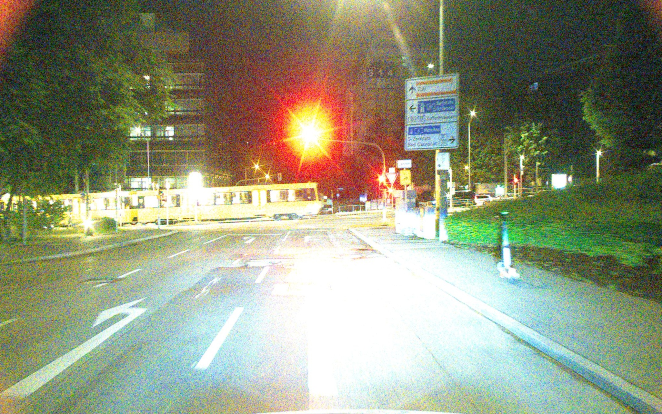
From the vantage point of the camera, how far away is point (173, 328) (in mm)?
6889

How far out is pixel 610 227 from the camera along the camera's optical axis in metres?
11.2

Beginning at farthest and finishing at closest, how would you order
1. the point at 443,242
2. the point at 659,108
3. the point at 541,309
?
the point at 659,108, the point at 443,242, the point at 541,309

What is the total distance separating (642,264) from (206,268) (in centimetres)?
936

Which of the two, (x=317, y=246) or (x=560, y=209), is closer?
(x=560, y=209)

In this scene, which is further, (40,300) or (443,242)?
(443,242)

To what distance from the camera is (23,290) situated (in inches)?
414

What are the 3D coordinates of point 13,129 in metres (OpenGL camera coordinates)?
(-9.24, 2.01, -15.95)

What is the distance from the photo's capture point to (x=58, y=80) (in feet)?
55.8

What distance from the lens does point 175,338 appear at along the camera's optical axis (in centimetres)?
644

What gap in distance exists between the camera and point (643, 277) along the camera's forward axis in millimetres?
9027

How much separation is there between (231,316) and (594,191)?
11563 millimetres

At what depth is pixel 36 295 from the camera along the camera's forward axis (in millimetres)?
9674

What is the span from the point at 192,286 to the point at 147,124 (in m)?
11.8

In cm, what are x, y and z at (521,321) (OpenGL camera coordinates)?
(232, -140, -697)

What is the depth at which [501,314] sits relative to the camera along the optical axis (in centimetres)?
741

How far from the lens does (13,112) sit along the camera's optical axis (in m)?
15.7

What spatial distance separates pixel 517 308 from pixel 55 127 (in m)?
15.9

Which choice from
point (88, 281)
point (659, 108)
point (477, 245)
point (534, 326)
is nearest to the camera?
point (534, 326)

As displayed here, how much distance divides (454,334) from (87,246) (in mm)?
16846

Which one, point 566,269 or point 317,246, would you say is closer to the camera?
point 566,269

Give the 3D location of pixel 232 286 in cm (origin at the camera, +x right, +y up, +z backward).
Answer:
(-204, -155, -1097)

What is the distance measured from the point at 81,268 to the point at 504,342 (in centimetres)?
1163
